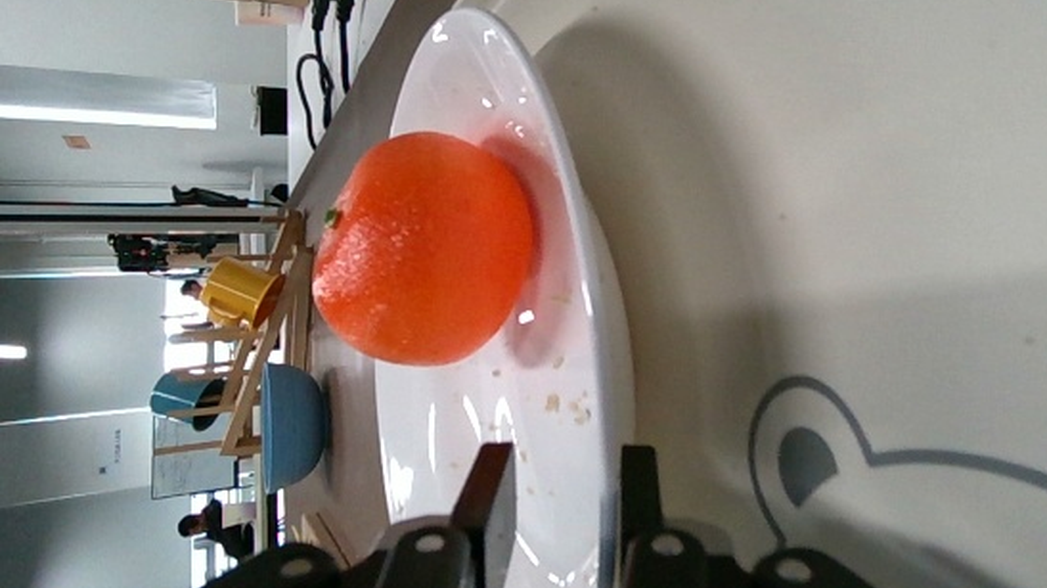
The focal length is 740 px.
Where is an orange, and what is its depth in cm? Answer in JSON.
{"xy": [423, 248], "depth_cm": 21.0}
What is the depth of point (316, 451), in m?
0.753
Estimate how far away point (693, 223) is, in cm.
17.8
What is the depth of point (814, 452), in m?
0.143
